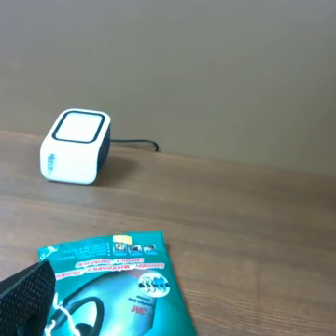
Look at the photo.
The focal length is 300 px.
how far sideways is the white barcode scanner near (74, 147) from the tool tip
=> 19.9 cm left
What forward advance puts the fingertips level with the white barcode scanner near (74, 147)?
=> about 36.9 cm
